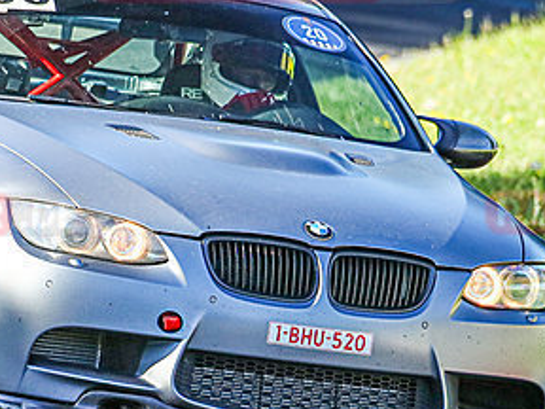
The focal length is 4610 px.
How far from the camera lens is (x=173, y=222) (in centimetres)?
1431

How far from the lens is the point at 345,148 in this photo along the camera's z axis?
1644 cm

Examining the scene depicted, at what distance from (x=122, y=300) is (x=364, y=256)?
0.95m

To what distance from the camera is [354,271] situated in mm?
14631

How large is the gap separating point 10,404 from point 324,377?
3.29 ft

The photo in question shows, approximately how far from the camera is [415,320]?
1464cm

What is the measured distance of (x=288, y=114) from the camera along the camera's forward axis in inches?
667

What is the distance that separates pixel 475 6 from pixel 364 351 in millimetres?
23017

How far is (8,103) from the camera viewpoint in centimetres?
1578

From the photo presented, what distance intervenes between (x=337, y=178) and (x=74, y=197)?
1359mm

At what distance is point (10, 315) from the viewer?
14.2m

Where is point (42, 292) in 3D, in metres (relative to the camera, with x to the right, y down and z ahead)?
(-0.70, 0.27, 14.10)

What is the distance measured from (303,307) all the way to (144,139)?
49.7 inches

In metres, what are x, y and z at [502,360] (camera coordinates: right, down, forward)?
(0.75, 0.51, 15.01)

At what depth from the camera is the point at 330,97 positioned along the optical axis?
17.0 metres

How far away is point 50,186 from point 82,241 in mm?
288

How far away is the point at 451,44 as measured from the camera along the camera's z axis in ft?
114

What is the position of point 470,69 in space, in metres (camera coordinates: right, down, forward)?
(1.42, -0.97, 33.14)
